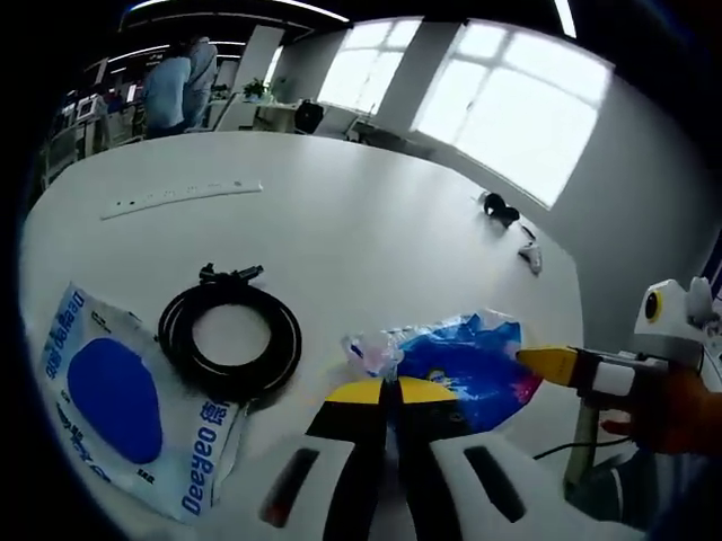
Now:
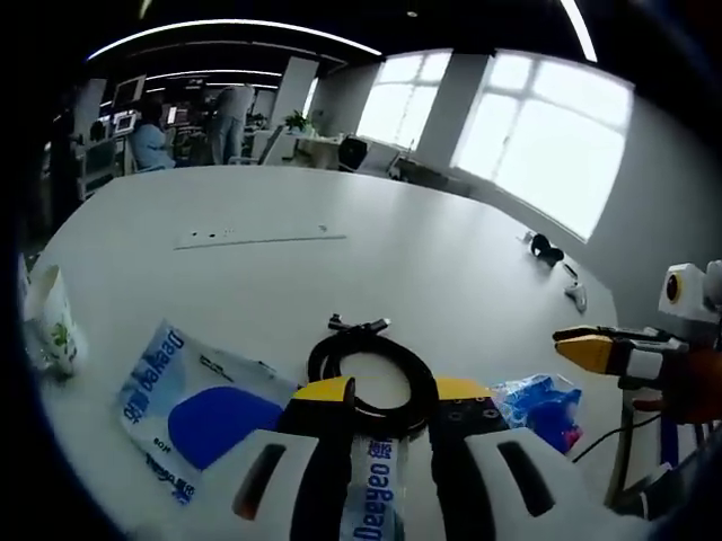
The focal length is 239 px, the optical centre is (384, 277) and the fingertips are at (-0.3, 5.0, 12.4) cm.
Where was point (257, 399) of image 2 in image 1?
[125, 349]
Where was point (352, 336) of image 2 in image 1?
[217, 286]
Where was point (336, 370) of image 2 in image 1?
[198, 323]
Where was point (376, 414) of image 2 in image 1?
[218, 371]
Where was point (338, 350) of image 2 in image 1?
[201, 302]
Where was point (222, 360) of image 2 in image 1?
[105, 313]
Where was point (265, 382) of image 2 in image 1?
[132, 333]
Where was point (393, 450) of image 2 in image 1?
[227, 416]
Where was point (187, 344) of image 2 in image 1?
[86, 302]
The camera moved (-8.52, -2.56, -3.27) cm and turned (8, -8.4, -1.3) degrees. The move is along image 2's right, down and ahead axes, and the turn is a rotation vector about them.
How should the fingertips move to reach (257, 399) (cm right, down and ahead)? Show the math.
In image 1: (125, 349)
Lens distortion: too large to triangulate
Depth by eye ≈ 13.4 cm
Right of the camera ≈ -8.9 cm
Down from the camera ≈ 8.5 cm
From the fingertips = (right, down, depth) − fingertips = (-8.9, 8.5, 13.4) − (-0.3, 5.0, 12.4) = (-8.6, 3.5, 1.0) cm
Is that point where the fingertips would close? no
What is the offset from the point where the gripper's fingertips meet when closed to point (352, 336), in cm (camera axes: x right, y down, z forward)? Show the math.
In image 1: (217, 286)
Lens distortion: too large to triangulate
Depth by eye ≈ 21.4 cm
Right of the camera = (x − centre x) × depth / focal length = (352 − 384) × 21.4 / 239 = -2.9 cm
Down from the camera = (y − centre y) × depth / focal length = (336 − 277) × 21.4 / 239 = 5.3 cm
From the fingertips = (right, down, depth) − fingertips = (-2.9, 5.3, 21.4) − (-0.3, 5.0, 12.4) = (-2.6, 0.3, 9.0) cm
Is that point where the fingertips would close? no
